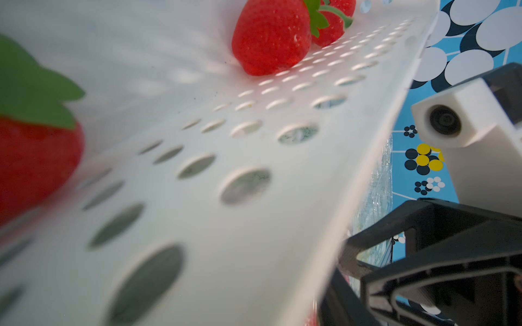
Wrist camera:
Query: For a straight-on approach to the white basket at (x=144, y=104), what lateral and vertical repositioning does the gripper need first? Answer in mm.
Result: left 49 and up 72
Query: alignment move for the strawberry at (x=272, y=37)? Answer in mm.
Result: right 2 and up 95
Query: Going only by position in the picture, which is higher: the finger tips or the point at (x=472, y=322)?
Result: the finger tips
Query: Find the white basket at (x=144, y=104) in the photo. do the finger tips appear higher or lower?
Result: lower
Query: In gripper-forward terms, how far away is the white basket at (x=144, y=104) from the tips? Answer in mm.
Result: 9
